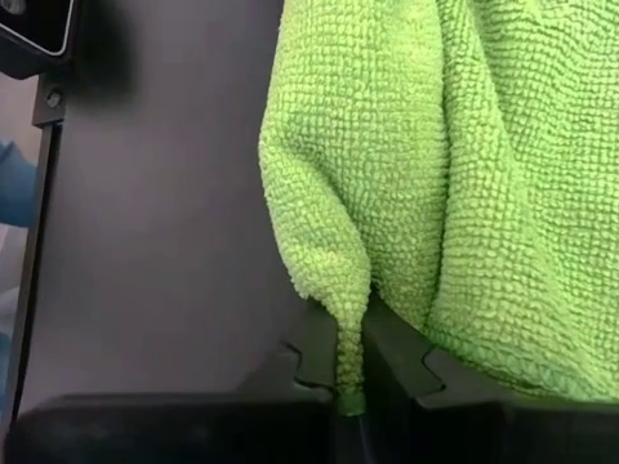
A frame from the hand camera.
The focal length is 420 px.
Operator: Can you tell if pixel (501, 138) is closer to the camera than pixel (152, 120)?
Robot: yes
Operator: Give me the range from the camera to pixel (359, 370).
Robot: ~3.5 inches
Operator: What is the depth separation between pixel (528, 429) and pixel (584, 155), the farther of the two?
Robot: ~2.2 inches
Operator: Does pixel (12, 72) fall at a range of less than 10 inches from the camera?
Robot: yes
